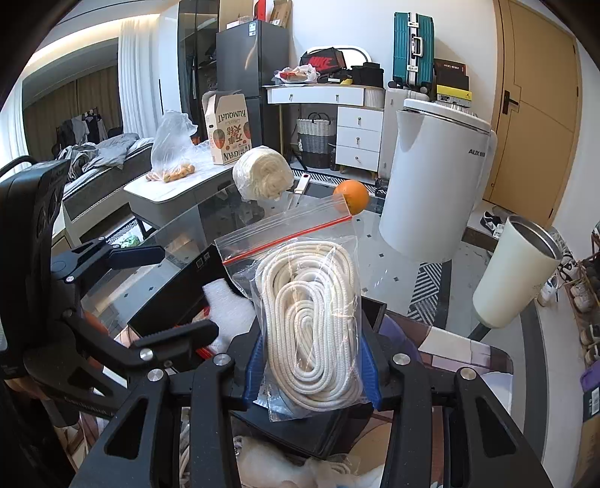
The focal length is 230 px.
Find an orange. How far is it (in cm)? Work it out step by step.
Location: (355, 192)
Edge pixels: (343, 182), (365, 208)
Size in the image = √((365 − 343)² + (208 − 182)²) = 34 px
Physical size ≈ 5.9 cm
Depth = focal length × physical size / size in the image = 230 × 5.9 / 34 = 39.9 cm
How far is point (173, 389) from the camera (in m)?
0.06
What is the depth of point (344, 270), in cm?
11.4
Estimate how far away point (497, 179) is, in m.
1.47
